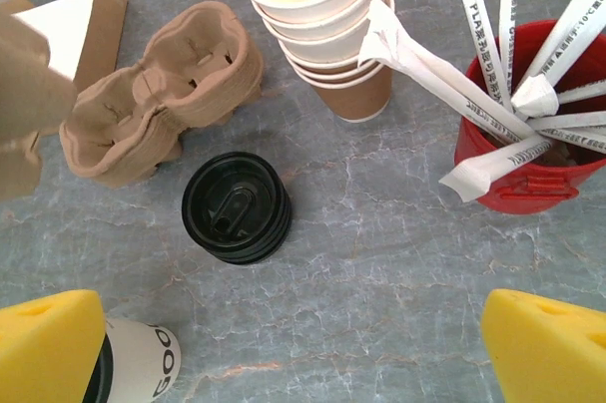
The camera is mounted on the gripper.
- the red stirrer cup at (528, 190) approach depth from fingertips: 5.4 inches
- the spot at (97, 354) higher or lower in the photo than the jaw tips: lower
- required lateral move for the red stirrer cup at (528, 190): right
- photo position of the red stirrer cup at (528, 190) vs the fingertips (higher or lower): higher
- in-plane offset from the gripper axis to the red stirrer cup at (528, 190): right 5.7 inches, down 1.9 inches
